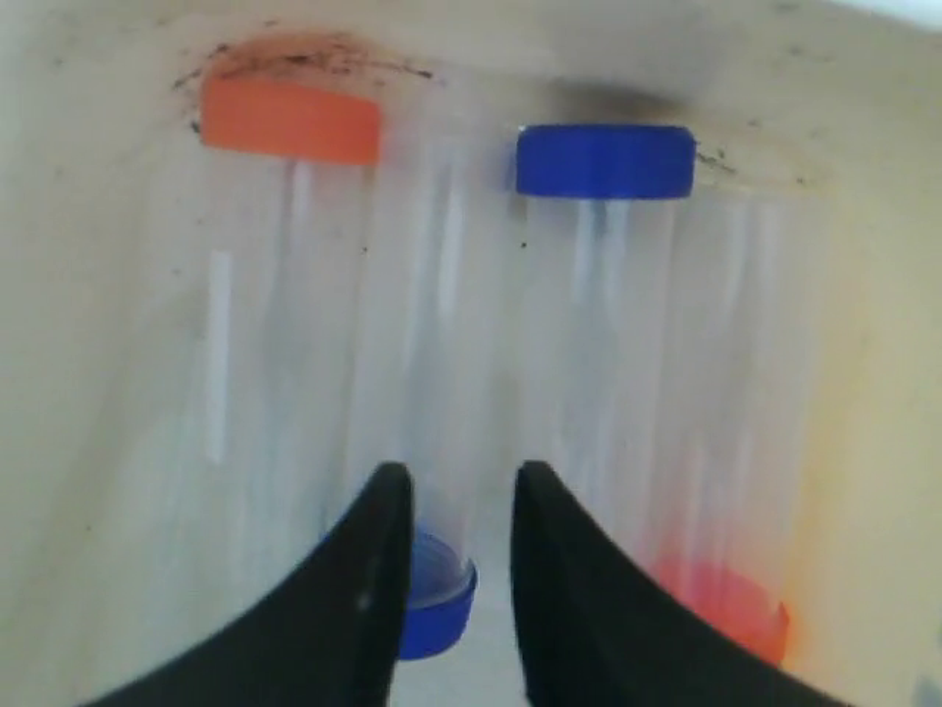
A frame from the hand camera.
- Rotate this picture by 180°. Which side is the orange cap located at column 259, row 117 on relative to the blue cap located at column 564, row 161, left or right?
A) left B) right
- B)
- Horizontally speaking, is the orange cap located at column 259, row 117 between the blue cap located at column 564, row 161 and the right edge of the image?
A) yes B) no
- B)
